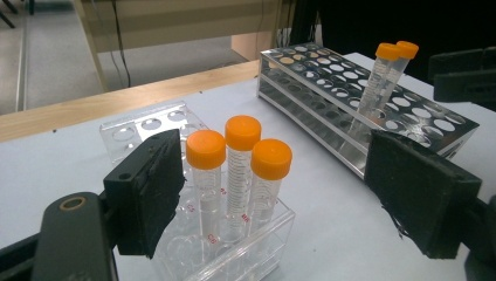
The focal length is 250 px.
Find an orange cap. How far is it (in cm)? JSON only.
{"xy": [270, 155], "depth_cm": 12.7}
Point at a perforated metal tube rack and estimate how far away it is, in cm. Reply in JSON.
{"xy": [312, 83], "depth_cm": 29.4}
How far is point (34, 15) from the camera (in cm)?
292.0
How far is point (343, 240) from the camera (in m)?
0.226
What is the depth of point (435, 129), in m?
0.238
